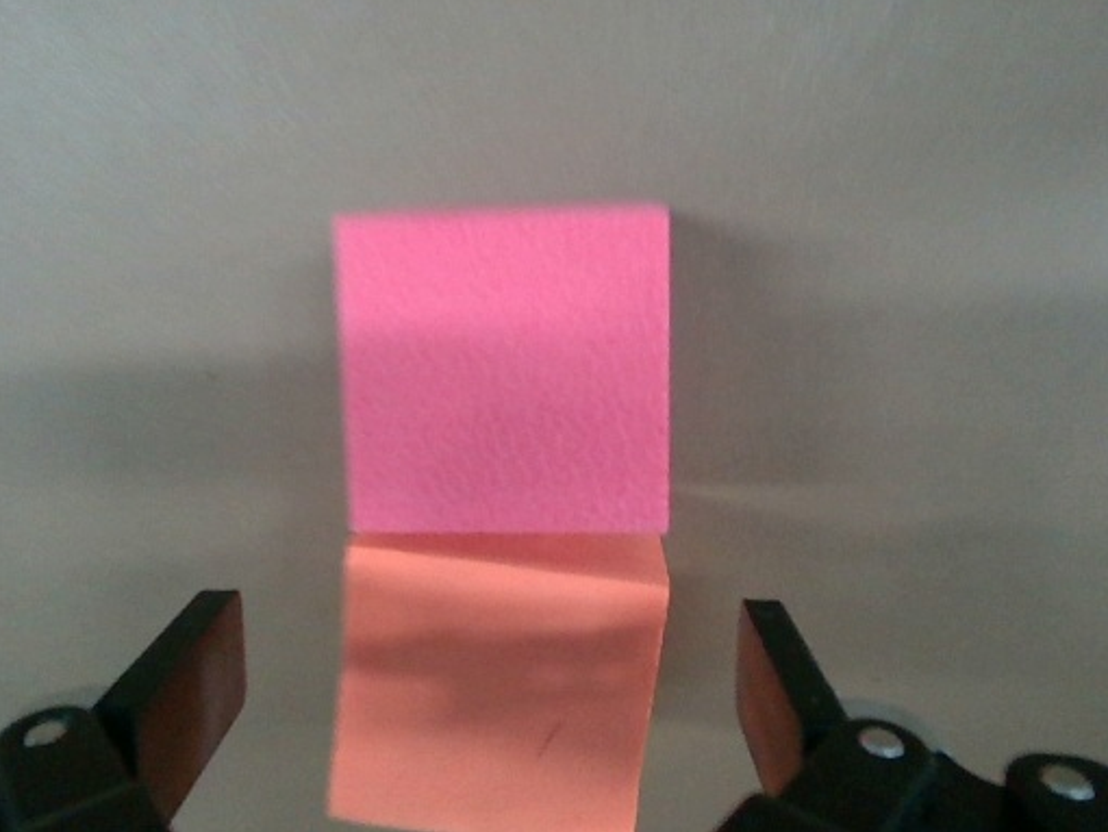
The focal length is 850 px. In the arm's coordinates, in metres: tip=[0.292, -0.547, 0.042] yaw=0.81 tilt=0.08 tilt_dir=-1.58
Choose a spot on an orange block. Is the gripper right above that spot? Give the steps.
Orange block: at (496, 674)
Going straight down, the gripper lands at: (492, 640)
Gap right in the picture ≈ 0.001 m
Gap up in the picture ≈ -0.001 m
Picture right, in the arm's axes = (cos(yaw), sin(yaw)) = (cos(0.81), sin(0.81)) = (0.689, 0.724)
Picture up, in the arm's axes = (-sin(yaw), cos(yaw)) = (-0.724, 0.689)
Move = gap right · picture right + gap up · picture up = 0.001 · (0.689, 0.724) + (-0.001) · (-0.724, 0.689) = (0.001, 0.000) m
New position = tip + move = (0.292, -0.547) + (0.001, 0.000) = (0.293, -0.547) m
Length of the move = √(0.001² + 0.000²) = 0.001 m
Lined up (within 0.02 m)? 0.001 < 0.02, so yes
